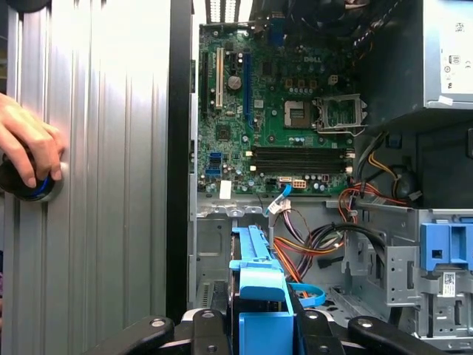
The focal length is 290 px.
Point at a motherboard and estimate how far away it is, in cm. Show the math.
Position in the image: (281, 115)
Opposite edges: (280, 190), (283, 36)
Apparent size = √((283 − 280)² + (190 − 36)²) = 154 px
Actual size ≈ 22.8 cm
Distance = focal length × actual size ÷ apparent size = 290 × 22.8 ÷ 154 = 42.9 cm
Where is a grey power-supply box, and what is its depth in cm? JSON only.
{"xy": [416, 66], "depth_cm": 31.1}
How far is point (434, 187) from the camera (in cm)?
41.7
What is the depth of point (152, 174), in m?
0.438
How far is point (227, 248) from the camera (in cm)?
44.1
